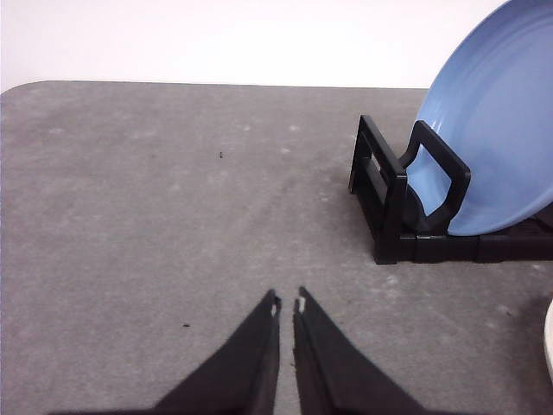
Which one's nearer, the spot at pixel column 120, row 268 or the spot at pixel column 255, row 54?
spot at pixel column 120, row 268
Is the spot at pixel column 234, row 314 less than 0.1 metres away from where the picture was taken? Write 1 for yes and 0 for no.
0
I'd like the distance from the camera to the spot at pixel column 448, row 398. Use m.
0.220
